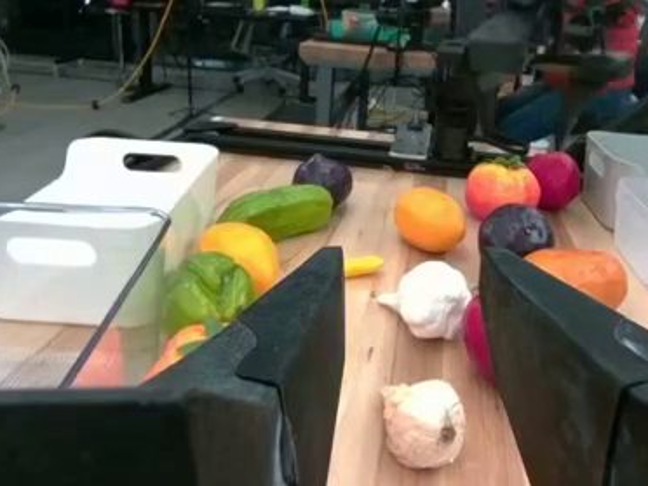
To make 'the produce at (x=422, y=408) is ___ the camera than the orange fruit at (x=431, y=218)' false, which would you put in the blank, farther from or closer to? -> farther from
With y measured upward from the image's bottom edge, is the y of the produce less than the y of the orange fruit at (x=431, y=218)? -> yes
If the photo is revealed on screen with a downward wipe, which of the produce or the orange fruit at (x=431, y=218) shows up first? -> the orange fruit
